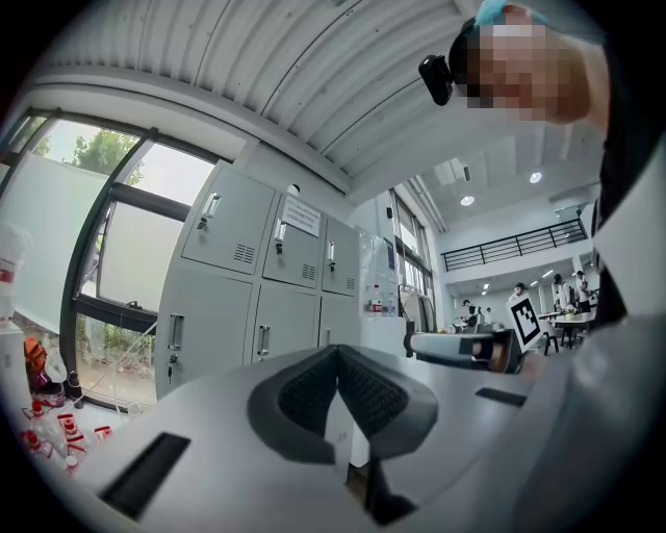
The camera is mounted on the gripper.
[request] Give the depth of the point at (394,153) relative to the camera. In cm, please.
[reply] about 136.1 centimetres
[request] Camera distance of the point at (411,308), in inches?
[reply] about 83.0 inches
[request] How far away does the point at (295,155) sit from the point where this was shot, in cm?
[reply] about 132.6 centimetres
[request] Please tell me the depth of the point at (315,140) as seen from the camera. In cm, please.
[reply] about 134.4 centimetres
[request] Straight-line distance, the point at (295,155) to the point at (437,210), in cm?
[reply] about 531.9 centimetres
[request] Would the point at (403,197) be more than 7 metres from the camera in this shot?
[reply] no
